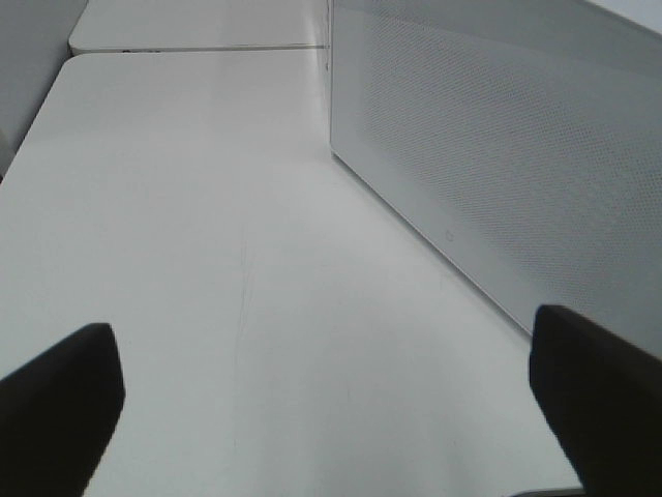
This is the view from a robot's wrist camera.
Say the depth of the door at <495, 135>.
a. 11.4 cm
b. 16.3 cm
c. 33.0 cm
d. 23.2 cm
c
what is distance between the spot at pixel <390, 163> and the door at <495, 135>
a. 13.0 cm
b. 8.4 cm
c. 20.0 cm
a
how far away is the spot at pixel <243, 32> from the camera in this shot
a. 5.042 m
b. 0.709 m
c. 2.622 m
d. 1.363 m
b
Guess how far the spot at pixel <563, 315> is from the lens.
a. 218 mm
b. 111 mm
b
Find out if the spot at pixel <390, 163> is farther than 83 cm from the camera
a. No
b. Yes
a
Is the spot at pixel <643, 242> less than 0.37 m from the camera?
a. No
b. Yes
b
